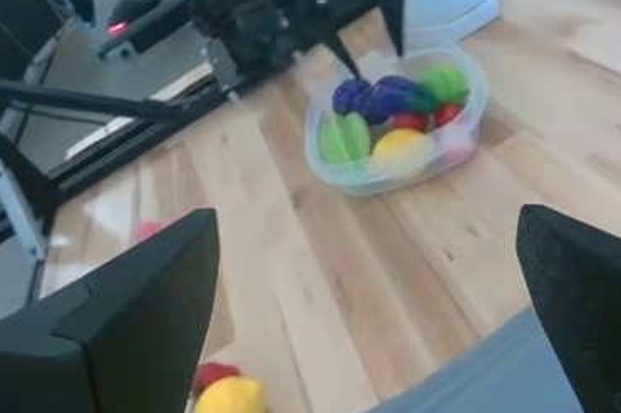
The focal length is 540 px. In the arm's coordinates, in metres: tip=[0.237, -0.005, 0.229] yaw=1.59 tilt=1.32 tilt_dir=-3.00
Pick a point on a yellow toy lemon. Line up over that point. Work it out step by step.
Yellow toy lemon: at (228, 408)
Going straight down, the gripper lands: below the image
Gap right in the image: about -0.179 m
Gap up in the image: about 0.099 m
Image right, in the arm's axes = (cos(yaw), sin(yaw)) = (cos(1.59), sin(1.59)) = (-0.019, 1.000)
Image up, in the arm's axes = (-sin(yaw), cos(yaw)) = (-1.000, -0.019)
Move = gap right * image right + gap up * image up = -0.179 * (-0.019, 1.000) + 0.099 * (-1.000, -0.019) = (-0.096, -0.181) m
Target = tip + move = (0.237, -0.005) + (-0.096, -0.181) = (0.141, -0.186) m
Distance to move = sqrt((-0.096)^2 + (-0.181)^2) = 0.205 m
Lined up before the move (within 0.02 m)? 0.205 >= 0.02, so no
